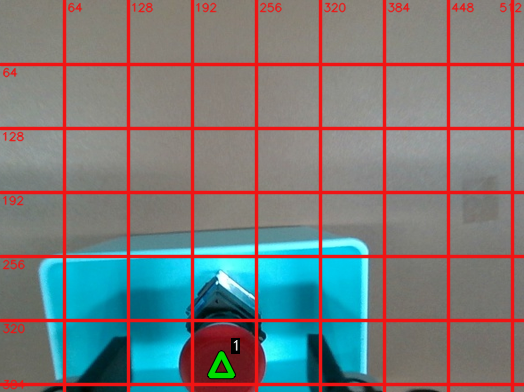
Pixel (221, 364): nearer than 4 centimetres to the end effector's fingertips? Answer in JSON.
{"answer": true}

